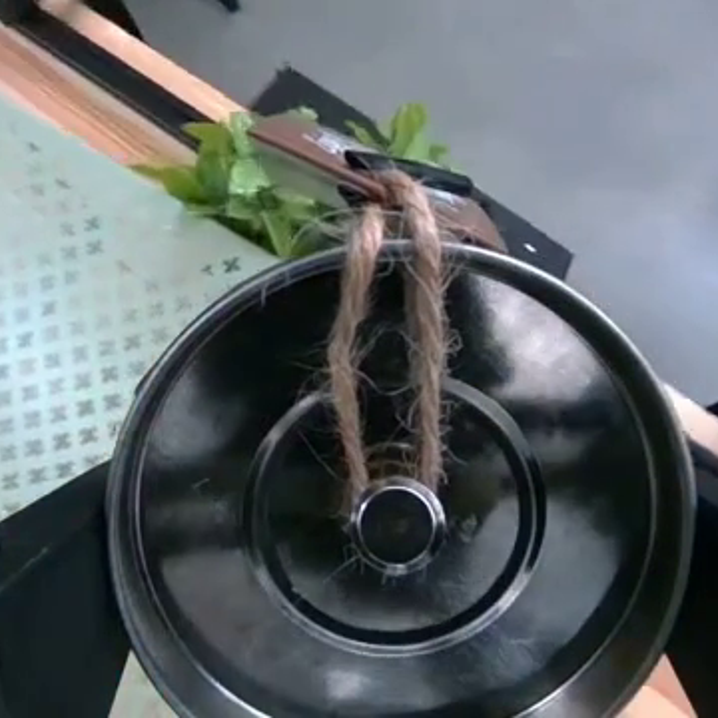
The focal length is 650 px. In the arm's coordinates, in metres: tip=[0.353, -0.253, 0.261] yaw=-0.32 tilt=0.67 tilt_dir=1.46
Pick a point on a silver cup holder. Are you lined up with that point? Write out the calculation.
Silver cup holder: at (405, 507)
Going straight down, the gripper lands at: (396, 469)
Gap right in the picture ≈ 0.003 m
Gap up in the picture ≈ -0.008 m
Picture right, in the arm's axes = (cos(yaw), sin(yaw)) = (cos(-0.32), sin(-0.32)) = (0.949, -0.315)
Picture up, in the arm's axes = (-sin(yaw), cos(yaw)) = (0.315, 0.949)
Move = gap right × picture right + gap up × picture up = 0.003 × (0.949, -0.315) + (-0.008) × (0.315, 0.949) = (0.000, -0.009) m
Target = tip + move = (0.353, -0.253) + (0.000, -0.009) = (0.353, -0.262) m
Distance to move = √(0.000² + (-0.009)²) = 0.009 m
Lined up (within 0.02 m)? 0.009 < 0.02, so yes
